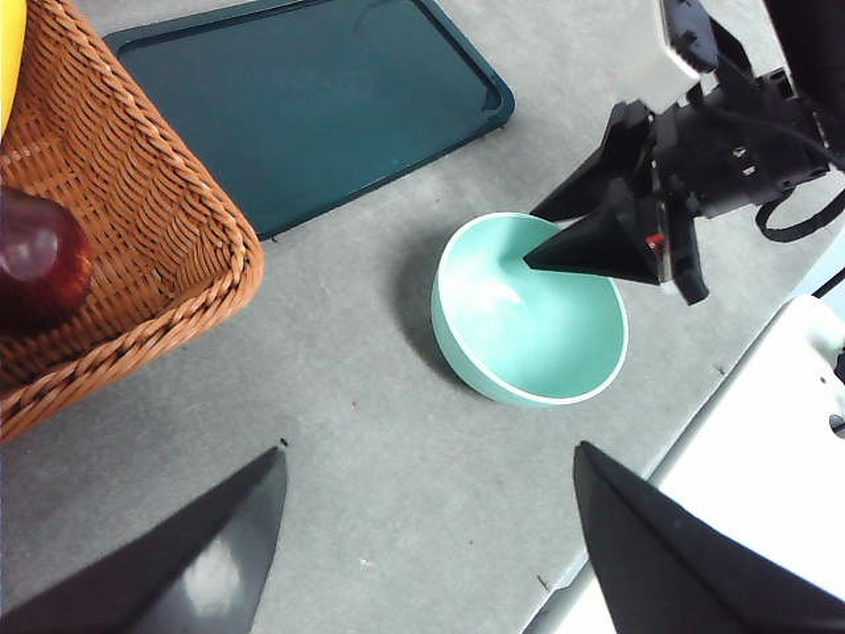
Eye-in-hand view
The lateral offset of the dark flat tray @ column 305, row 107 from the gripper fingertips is 87 mm to the left.
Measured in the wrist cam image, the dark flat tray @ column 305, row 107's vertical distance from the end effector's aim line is 62 mm up.
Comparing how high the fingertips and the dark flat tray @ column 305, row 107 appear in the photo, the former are lower.
